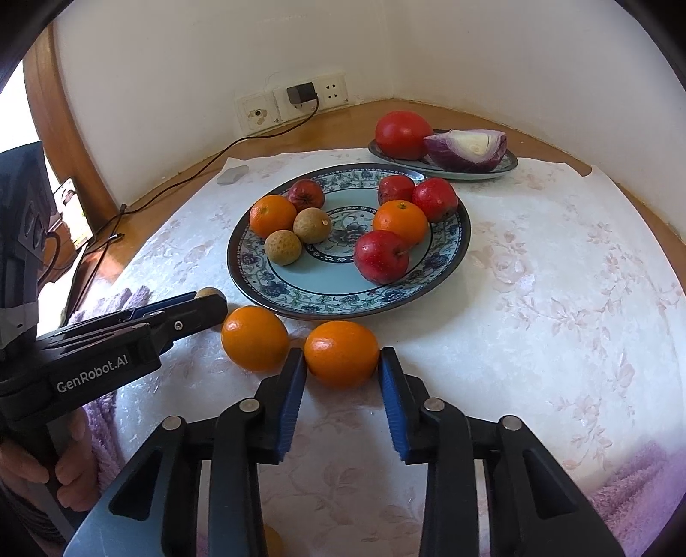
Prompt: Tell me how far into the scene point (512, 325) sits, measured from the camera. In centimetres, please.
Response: 12.7 centimetres, roughly.

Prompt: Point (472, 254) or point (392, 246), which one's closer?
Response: Point (392, 246) sits closer.

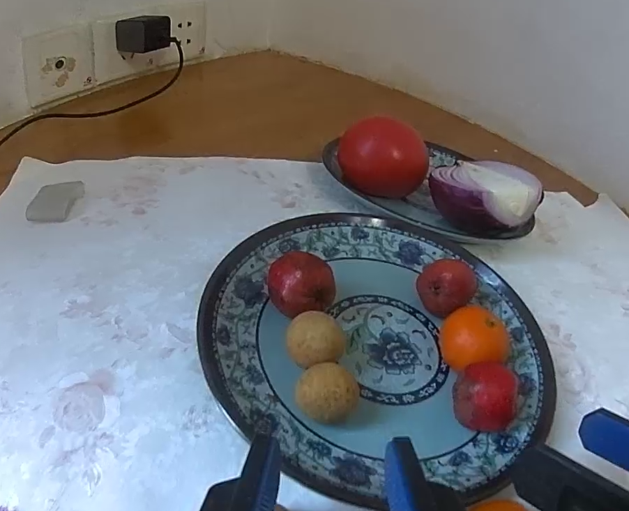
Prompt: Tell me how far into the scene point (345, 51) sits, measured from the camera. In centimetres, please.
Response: 61.1 centimetres, roughly.

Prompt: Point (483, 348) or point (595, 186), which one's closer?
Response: Point (483, 348) sits closer.

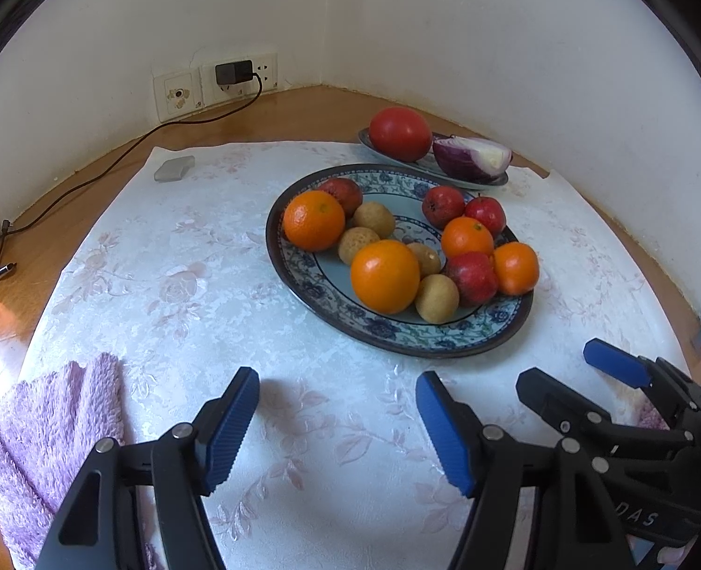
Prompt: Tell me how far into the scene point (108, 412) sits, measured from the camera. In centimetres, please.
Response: 8.6 centimetres, roughly.

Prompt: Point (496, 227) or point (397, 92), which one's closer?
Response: Point (496, 227) sits closer.

